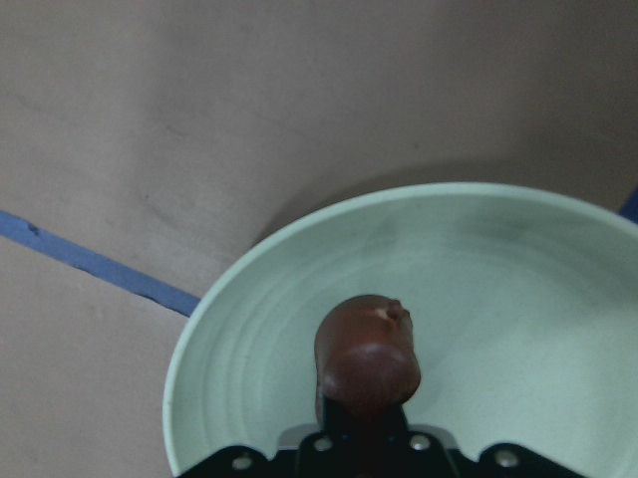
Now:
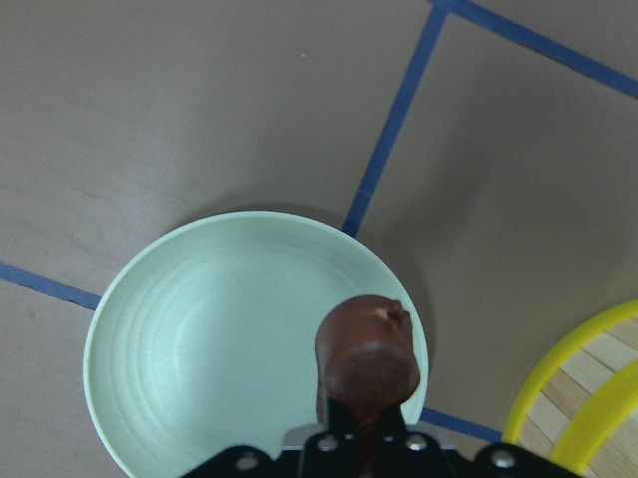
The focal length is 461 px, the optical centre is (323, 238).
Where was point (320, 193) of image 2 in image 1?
[586, 147]
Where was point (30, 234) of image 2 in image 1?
[84, 191]
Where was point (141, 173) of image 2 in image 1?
[260, 96]
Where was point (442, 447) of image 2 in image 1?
on the gripper
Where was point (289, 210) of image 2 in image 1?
[520, 175]
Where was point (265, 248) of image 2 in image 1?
[470, 242]
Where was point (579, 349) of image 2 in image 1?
out of view
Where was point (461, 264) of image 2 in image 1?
out of view
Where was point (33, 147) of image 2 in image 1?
[83, 44]
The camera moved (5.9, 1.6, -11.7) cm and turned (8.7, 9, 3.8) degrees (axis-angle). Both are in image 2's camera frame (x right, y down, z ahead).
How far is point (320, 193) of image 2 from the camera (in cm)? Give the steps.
In image 1: (586, 147)
Lens distortion: small
Without the rotation = (586, 147) rotated by (-8.7, -9, -3.8) degrees = (490, 209)
Shift in x = 490 - 320 = 170 px
Pixels from centre = 490 - 323 = 167 px
Depth = (focal length · move right - pixels from centre · move ahead) / shift = (461 · 5.9 - 167 · (-11.7)) / 170 = (2719.9 - (-1953.9)) / 170 = 4673.8 / 170 = 27.5 cm
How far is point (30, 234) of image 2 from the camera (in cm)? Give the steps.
In image 1: (84, 191)
Lens distortion: small
Without the rotation = (84, 191) rotated by (-8.7, -9, -3.8) degrees = (-17, 280)
Shift in x = -17 - 30 = -47 px
Pixels from centre = -17 - 323 = -340 px
Depth = (focal length · move right - pixels from centre · move ahead) / shift = (461 · 5.9 - (-340) · (-11.7)) / (-47) = (2719.9 - 3978) / (-47) = -1258.1 / (-47) = 26.8 cm
